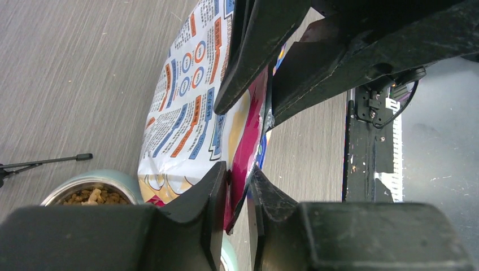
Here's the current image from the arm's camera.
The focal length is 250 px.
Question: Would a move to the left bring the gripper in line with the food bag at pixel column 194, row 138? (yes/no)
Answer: yes

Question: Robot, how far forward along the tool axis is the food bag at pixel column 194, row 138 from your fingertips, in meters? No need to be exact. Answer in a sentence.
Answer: In the gripper's forward direction, the gap from the tips to the food bag at pixel column 194, row 138 measures 0.06 meters.

